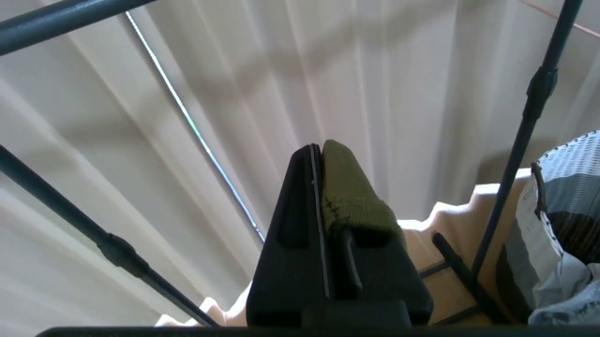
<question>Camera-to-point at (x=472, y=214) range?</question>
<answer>About 46.7 inches</answer>
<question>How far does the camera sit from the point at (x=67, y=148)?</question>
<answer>About 22.7 inches</answer>
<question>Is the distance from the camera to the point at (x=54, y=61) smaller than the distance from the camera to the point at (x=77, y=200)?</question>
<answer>Yep</answer>
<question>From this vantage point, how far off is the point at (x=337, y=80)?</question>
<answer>About 27.2 inches</answer>
